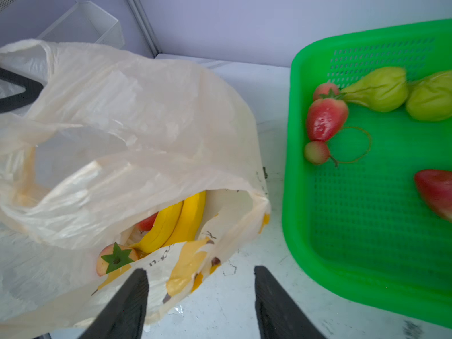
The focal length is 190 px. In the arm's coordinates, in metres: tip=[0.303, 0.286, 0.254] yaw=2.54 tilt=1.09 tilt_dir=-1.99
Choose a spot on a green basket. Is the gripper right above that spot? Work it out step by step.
Green basket: pixel (297, 208)
Spot straight below the gripper: (247, 294)
Offset right in the picture ≈ 0.080 m
Offset up in the picture ≈ 0.078 m
Picture right, in the arm's axes = (cos(yaw), sin(yaw)) = (cos(2.54), sin(2.54)) = (-0.824, 0.566)
Picture up, in the arm's axes = (-sin(yaw), cos(yaw)) = (-0.566, -0.824)
Move = offset right × picture right + offset up × picture up = 0.080 × (-0.824, 0.566) + 0.078 × (-0.566, -0.824) = (-0.110, -0.019) m
Goal = tip + move = (0.303, 0.286) + (-0.110, -0.019) = (0.193, 0.267) m
Length of the move = √((-0.110)² + (-0.019)²) = 0.112 m
Lined up (within 0.02 m)? 0.112 ≥ 0.02, so no
